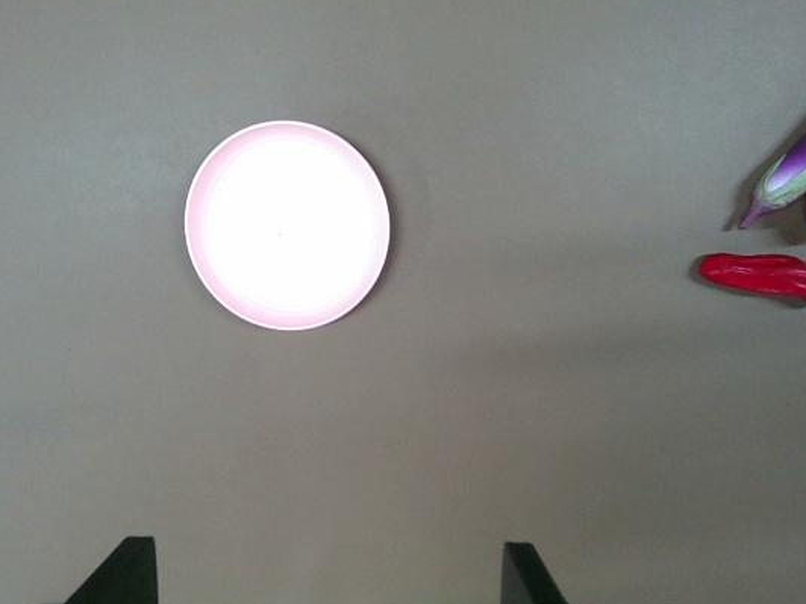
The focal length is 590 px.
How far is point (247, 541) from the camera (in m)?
0.68
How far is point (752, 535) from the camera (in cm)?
66.2
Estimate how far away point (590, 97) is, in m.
0.55
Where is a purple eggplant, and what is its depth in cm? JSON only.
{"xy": [788, 180], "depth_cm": 53.2}
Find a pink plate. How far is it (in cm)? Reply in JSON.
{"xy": [287, 218], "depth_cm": 57.9}
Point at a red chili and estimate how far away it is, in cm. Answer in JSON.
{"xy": [761, 273], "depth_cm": 55.4}
